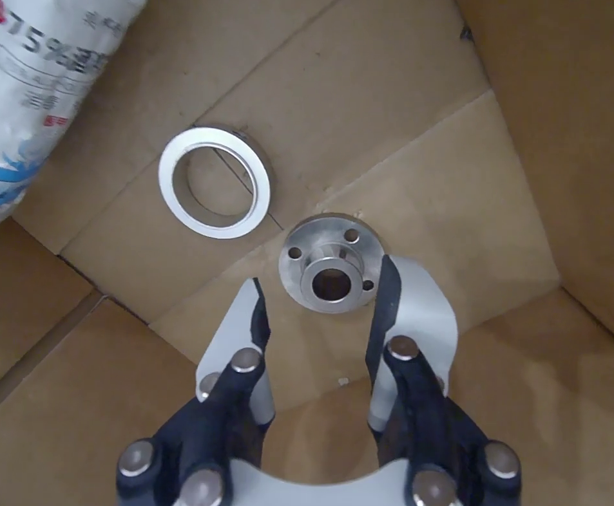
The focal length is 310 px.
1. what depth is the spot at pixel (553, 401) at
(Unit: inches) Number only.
4.9
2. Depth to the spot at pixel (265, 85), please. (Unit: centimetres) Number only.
13.2
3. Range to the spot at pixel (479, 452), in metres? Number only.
0.064
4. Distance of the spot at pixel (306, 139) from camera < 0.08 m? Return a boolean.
false
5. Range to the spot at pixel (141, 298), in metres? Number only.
0.193
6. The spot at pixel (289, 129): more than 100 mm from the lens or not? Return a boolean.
true
